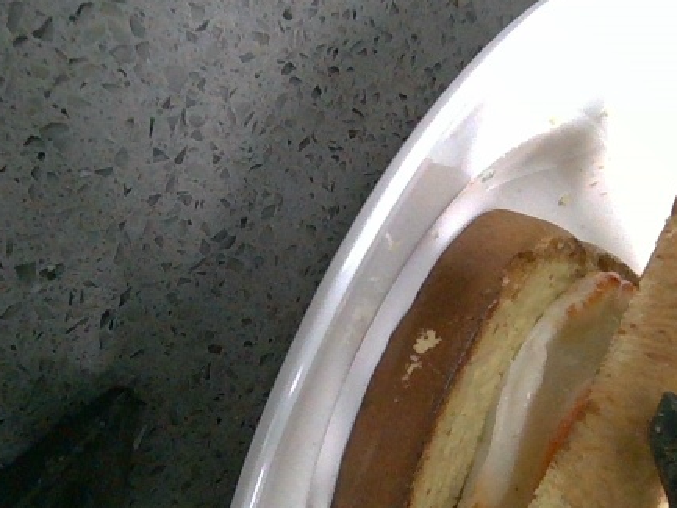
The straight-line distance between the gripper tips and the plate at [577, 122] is 81mm.
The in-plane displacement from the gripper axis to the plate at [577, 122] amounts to 45mm right and 32mm up.
